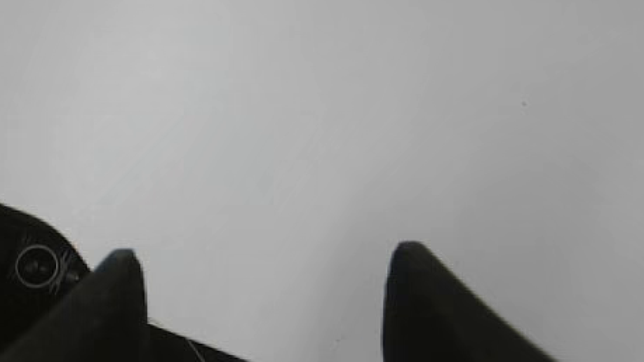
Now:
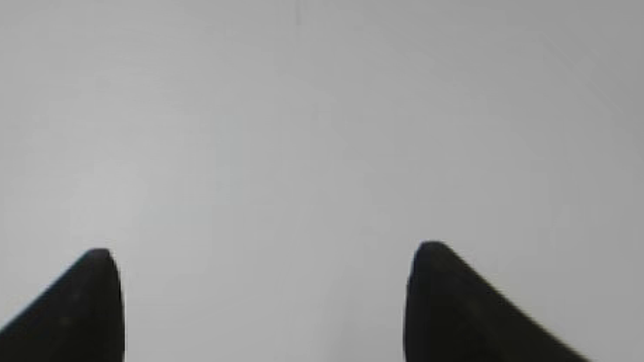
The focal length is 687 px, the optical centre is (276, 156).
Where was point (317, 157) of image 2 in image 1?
[457, 45]
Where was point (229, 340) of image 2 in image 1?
[337, 243]
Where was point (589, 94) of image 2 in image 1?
out of view
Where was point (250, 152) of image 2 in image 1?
[378, 32]
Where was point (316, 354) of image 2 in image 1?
hidden
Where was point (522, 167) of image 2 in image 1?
out of view
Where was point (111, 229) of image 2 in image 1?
[217, 109]
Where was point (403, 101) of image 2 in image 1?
out of view
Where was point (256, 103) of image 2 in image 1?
out of view
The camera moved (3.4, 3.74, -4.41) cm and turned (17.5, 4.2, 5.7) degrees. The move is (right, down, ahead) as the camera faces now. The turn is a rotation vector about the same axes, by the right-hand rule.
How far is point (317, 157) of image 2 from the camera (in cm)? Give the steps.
Same point in image 1: (457, 45)
Lens distortion: small
Corrected for the turn = (457, 45) rotated by (-17.5, -4.2, -5.7) degrees = (402, 242)
Disparity in x = 402 − 317 = 85 px
Pixels from centre = 402 − 276 = 126 px
Depth = (focal length × move right − pixels from centre × move ahead) ÷ disparity = (687 × 3.4 − 126 × (-4.41)) ÷ 85 = (2335.8 − (-555.66)) ÷ 85 = 2891.46 ÷ 85 = 34.0 cm
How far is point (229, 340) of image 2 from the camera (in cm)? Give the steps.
Same point in image 1: (337, 243)
Lens distortion: small
Corrected for the turn = (337, 243) rotated by (-17.5, -4.2, -5.7) degrees = (310, 466)
Disparity in y = 466 − 340 = 126 px
Pixels from centre = 466 − 156 = 310 px
Depth = (focal length × move down − pixels from centre × move ahead) ÷ disparity = (687 × 3.74 − 310 × (-4.41)) ÷ 126 = (2569.38 − (-1367.1)) ÷ 126 = 3936.48 ÷ 126 = 31.2 cm
